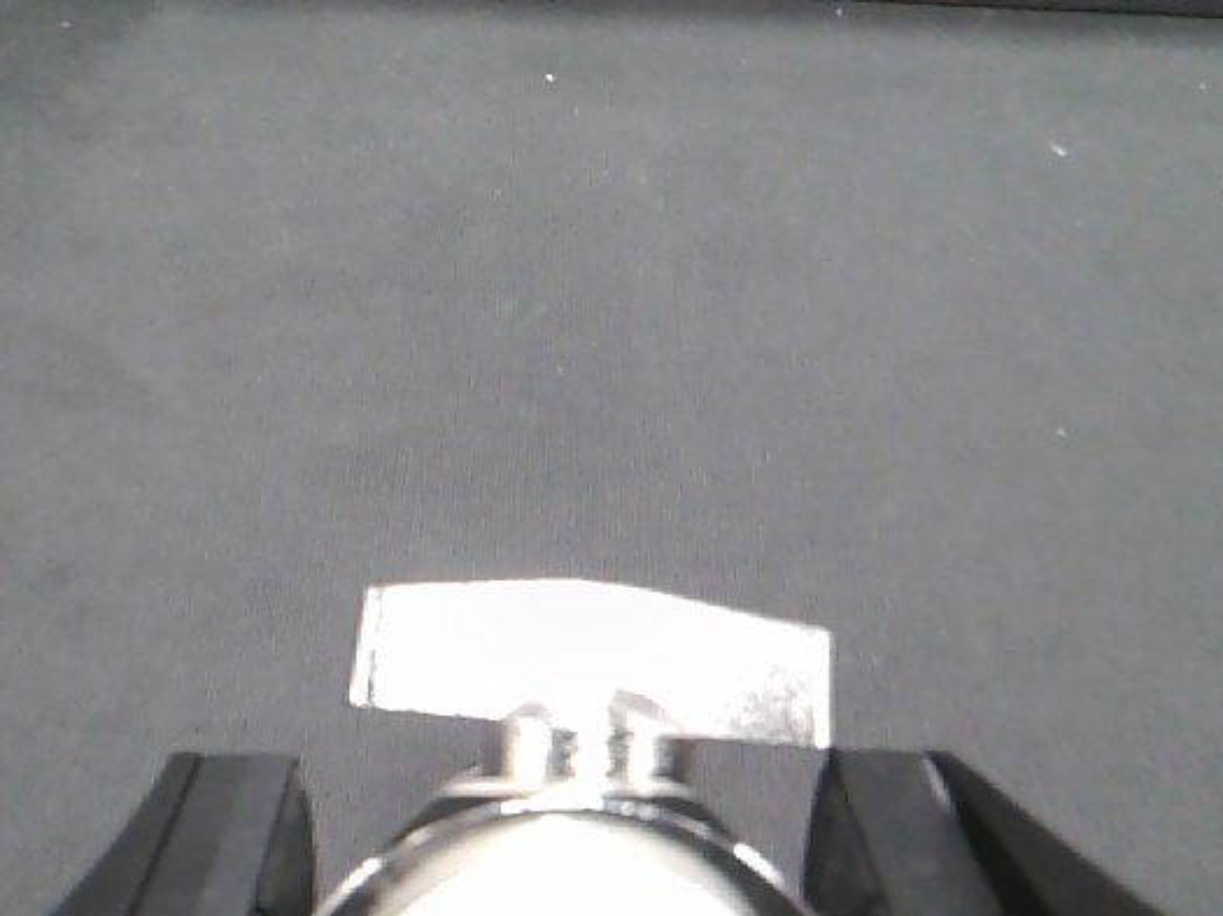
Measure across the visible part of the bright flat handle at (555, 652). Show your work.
True size ≈ 6.5 cm
Edge pixels: (360, 633), (830, 680)
Size in the image = √((830 - 360)² + (680 - 633)²) = 472 px
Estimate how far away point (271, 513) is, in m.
0.47
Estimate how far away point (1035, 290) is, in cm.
60.0
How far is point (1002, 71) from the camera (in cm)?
75.2
